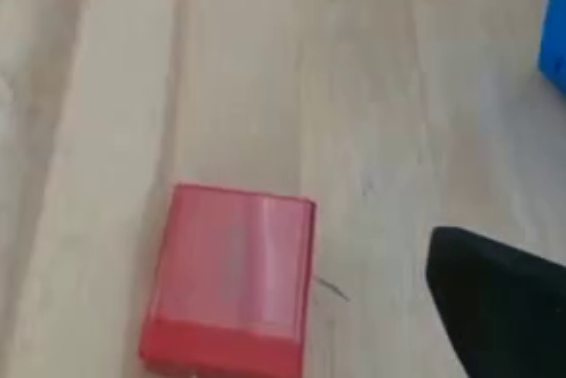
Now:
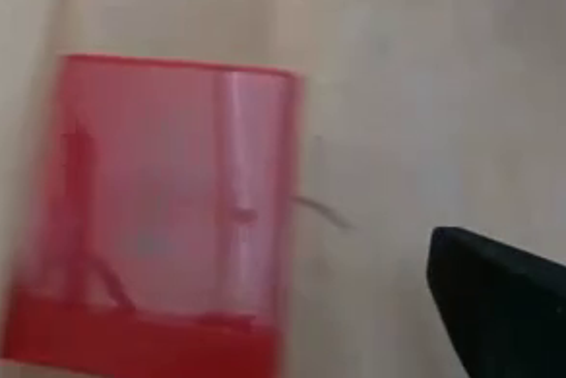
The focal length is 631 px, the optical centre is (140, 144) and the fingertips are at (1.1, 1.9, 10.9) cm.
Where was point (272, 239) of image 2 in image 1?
[300, 294]
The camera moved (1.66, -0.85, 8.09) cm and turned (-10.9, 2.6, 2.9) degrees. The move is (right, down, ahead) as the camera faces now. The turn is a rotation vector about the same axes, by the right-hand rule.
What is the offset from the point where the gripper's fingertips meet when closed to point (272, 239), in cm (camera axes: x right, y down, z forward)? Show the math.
In image 1: (300, 294)
Lens distortion: small
Corrected for the turn = (300, 294) rotated by (10.9, -2.6, -2.9) degrees = (270, 163)
Shift in y = 163 - 239 = -76 px
Pixels from centre = 163 - 144 = 19 px
Depth = (focal length × move down - pixels from centre × move ahead) / shift = (631 × (-0.85) - 19 × 8.09) / (-76) = (-536.35 - 153.71) / (-76) = -690.06 / (-76) = 9.1 cm
Right of the camera = (x - centre x) × depth / focal length = (272 - 140) × 9.1 / 631 = 1.9 cm
Down from the camera = (y - centre y) × depth / focal length = (239 - 144) × 9.1 / 631 = 1.4 cm
From the fingertips = (right, down, depth) - fingertips = (1.9, 1.4, 9.1) - (1.1, 1.9, 10.9) = (0.8, -0.5, -1.8) cm
Would closing now pinch that exact spot? maybe
